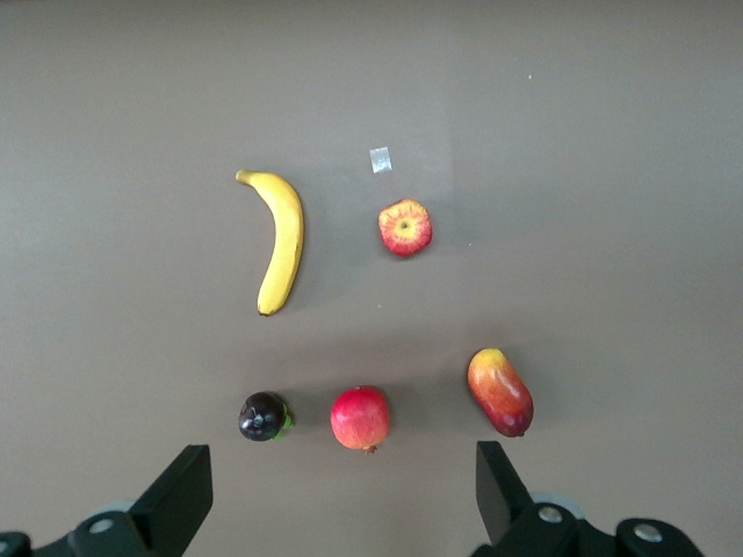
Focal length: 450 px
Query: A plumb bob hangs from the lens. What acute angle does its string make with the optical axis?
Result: 6°
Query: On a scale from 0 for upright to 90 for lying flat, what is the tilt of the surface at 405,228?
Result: 84°
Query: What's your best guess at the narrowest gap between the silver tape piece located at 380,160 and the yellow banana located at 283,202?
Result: 10.1cm
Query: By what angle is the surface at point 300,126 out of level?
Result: 0°
